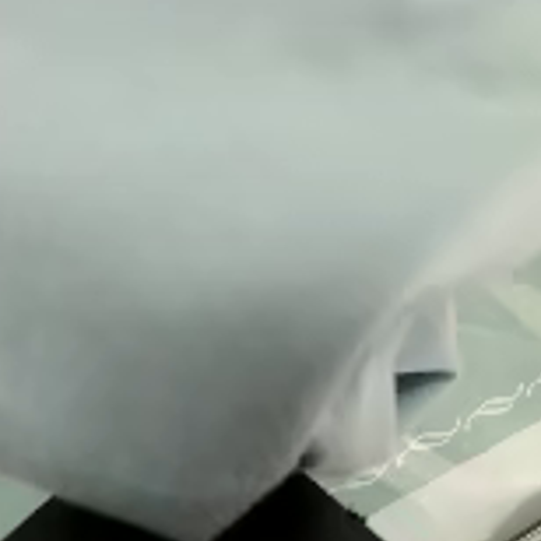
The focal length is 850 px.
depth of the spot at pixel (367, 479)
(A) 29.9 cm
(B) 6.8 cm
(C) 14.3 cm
A
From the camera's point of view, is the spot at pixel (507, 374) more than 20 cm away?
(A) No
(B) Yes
B
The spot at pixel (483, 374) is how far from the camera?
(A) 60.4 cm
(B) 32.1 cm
B
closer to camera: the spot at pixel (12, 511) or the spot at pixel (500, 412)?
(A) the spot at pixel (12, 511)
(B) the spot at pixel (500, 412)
A
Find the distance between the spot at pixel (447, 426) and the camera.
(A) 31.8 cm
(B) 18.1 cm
A
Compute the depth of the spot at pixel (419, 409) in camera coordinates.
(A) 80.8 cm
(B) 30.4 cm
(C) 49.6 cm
B
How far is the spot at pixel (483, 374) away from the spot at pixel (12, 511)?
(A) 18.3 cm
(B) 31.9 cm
A
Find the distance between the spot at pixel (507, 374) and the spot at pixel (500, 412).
1.7 cm.
